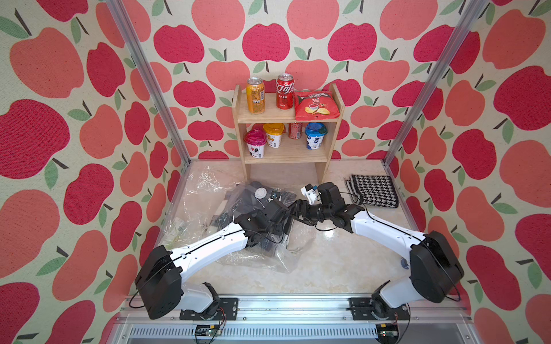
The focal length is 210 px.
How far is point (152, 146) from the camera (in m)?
0.941
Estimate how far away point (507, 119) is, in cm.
61.1
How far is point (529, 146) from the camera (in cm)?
55.9
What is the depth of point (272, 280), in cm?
82.2
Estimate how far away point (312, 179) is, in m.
1.158
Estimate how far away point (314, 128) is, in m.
0.923
